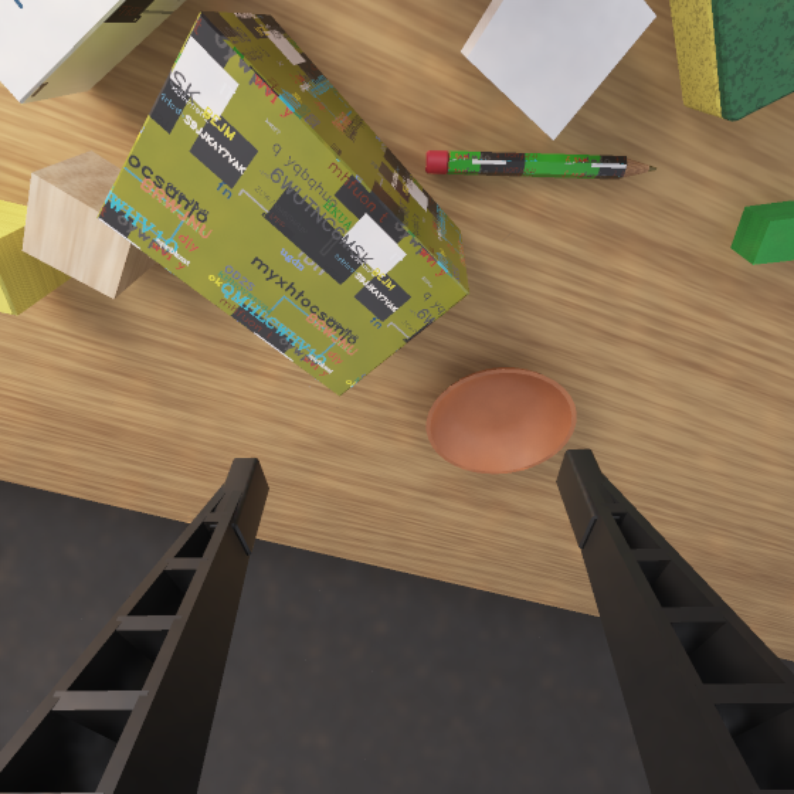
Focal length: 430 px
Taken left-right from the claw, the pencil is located 6.0 cm to the right.
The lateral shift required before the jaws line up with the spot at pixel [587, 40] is 6.0 cm to the right.
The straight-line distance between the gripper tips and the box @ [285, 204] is 10.8 cm.
